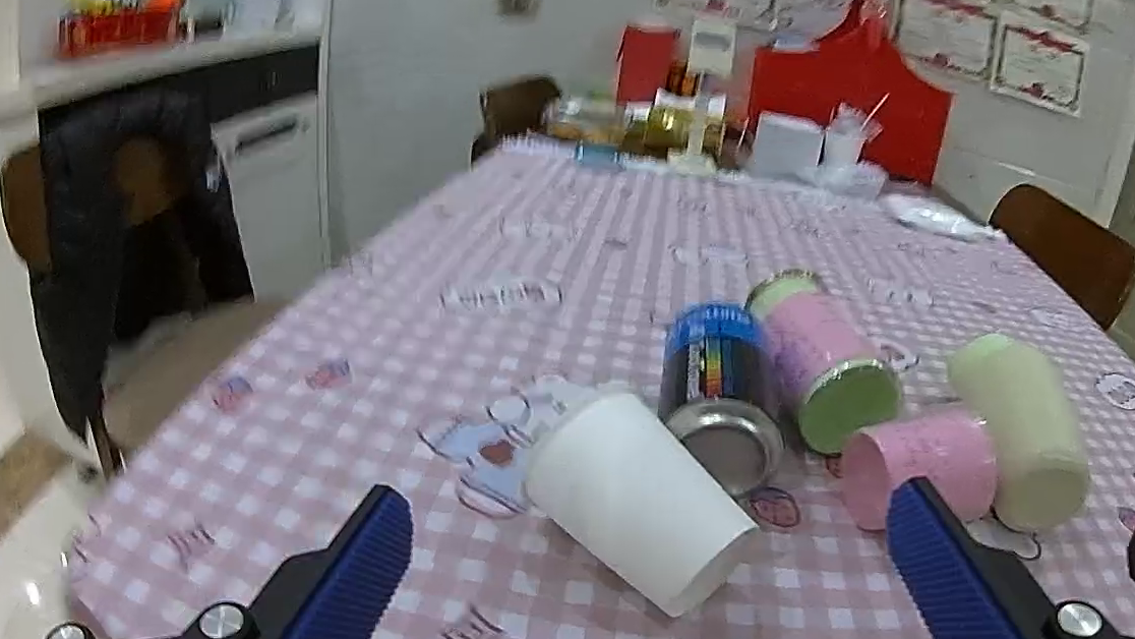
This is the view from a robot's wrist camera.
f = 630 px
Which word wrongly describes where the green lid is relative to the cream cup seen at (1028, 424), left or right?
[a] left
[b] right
b
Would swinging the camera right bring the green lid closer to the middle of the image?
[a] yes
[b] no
a
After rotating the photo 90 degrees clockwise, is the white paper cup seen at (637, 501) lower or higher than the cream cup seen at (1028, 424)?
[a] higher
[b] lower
a
